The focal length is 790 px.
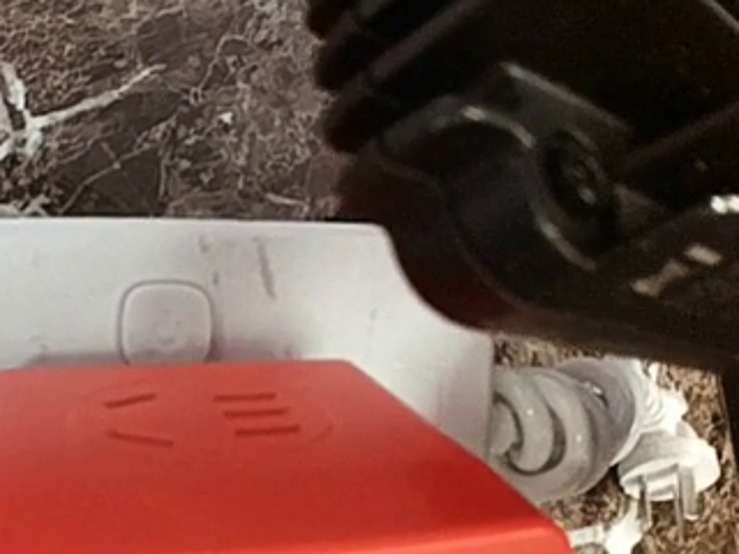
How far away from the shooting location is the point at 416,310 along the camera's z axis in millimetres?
141

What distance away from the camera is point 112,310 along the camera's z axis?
0.123 m

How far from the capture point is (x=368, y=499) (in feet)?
0.221

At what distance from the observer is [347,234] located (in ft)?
0.452

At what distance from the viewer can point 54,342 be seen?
12.0cm

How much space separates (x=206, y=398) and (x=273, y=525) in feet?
0.111

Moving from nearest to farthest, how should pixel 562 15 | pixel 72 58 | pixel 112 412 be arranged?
pixel 562 15
pixel 112 412
pixel 72 58

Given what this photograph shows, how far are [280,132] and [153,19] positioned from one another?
0.184ft

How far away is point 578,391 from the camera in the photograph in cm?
16.8

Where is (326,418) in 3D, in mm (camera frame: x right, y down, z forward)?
(-5, 16, 87)

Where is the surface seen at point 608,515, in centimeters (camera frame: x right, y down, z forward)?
(7.7, 7.3, 23.6)

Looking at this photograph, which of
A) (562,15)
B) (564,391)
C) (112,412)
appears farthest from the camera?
(564,391)

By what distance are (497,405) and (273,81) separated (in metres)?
0.137

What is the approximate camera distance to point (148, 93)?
228 mm

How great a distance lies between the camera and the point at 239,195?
8.90 inches

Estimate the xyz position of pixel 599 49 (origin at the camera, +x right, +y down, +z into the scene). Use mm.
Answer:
(13, -13, 43)

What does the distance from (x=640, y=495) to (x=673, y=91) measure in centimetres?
22.3

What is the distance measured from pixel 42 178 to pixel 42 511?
0.541ft

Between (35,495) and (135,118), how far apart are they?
0.585ft

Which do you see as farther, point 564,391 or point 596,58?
point 564,391

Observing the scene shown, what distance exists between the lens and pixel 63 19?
0.227m

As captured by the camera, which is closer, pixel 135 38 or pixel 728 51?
pixel 728 51
